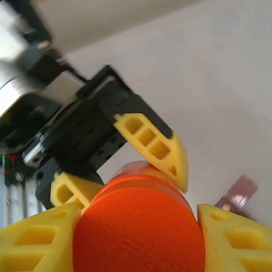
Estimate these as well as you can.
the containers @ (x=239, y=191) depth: 0.324 m
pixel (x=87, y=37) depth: 0.677 m
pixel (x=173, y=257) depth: 0.072 m
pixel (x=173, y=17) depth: 0.601 m
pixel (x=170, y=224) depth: 0.074 m
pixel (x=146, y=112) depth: 0.143 m
